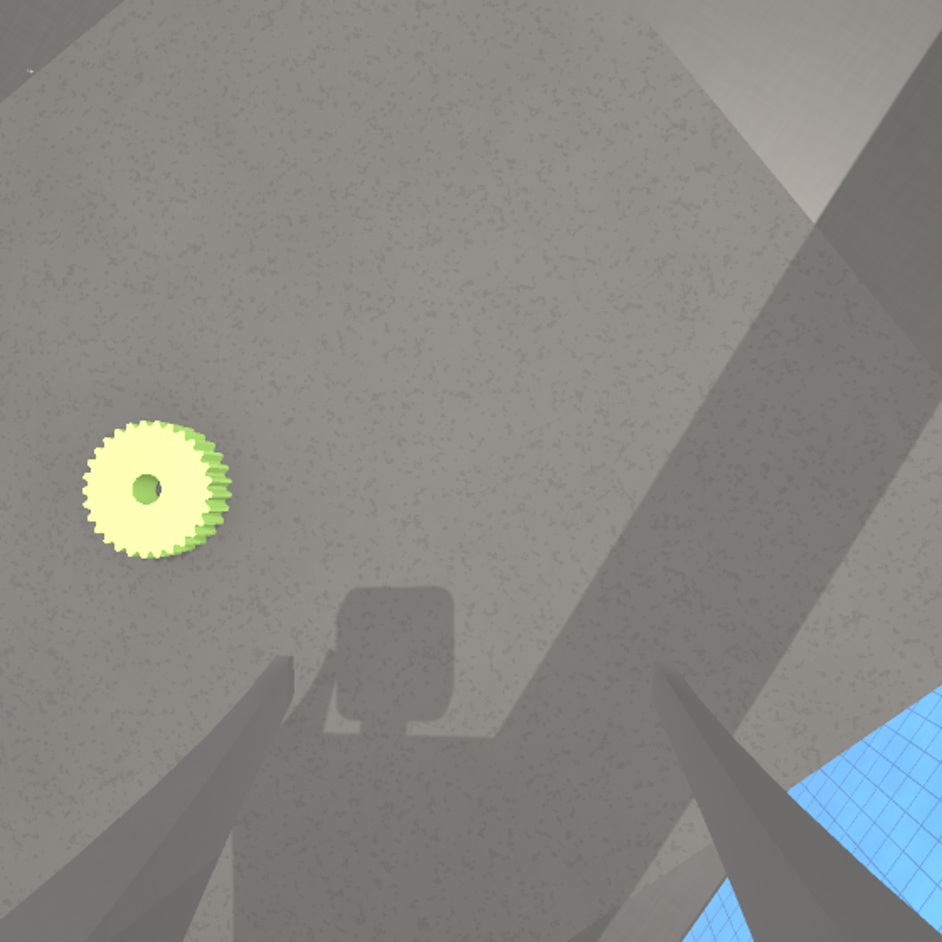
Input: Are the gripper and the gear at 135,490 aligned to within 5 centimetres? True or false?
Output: false
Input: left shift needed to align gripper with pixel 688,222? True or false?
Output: false
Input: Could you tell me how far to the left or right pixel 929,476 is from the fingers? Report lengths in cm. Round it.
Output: Roughly 15 centimetres to the right for pixel 929,476.
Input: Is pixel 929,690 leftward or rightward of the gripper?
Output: That's right.
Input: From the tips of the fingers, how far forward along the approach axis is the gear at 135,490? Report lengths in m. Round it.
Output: About 0.11 metres.
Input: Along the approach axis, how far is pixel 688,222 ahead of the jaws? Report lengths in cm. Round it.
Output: Pixel 688,222: 13 centimetres.
